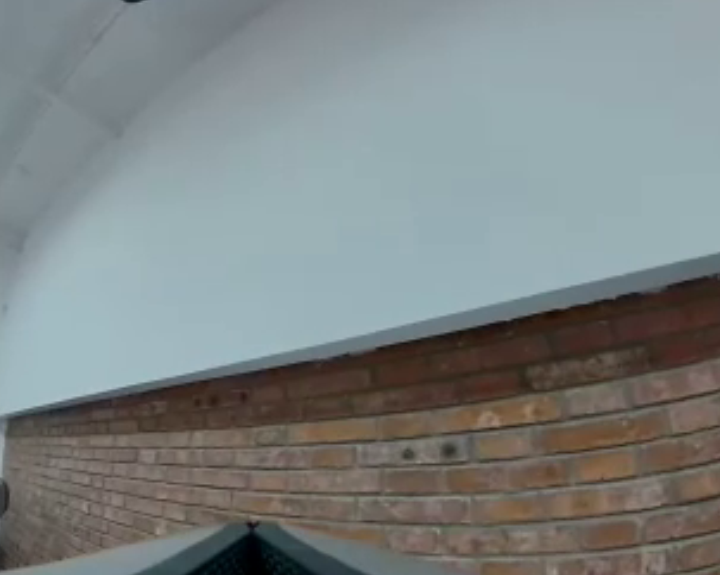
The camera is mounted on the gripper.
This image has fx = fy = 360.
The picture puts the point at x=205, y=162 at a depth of 118 cm.
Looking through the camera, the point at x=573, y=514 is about 54 cm away.
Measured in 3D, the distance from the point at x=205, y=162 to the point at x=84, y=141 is 147 cm.
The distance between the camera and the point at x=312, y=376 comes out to 85 cm.
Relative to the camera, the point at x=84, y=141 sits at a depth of 185 cm.
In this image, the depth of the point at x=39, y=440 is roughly 134 cm.
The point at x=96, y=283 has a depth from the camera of 127 cm.
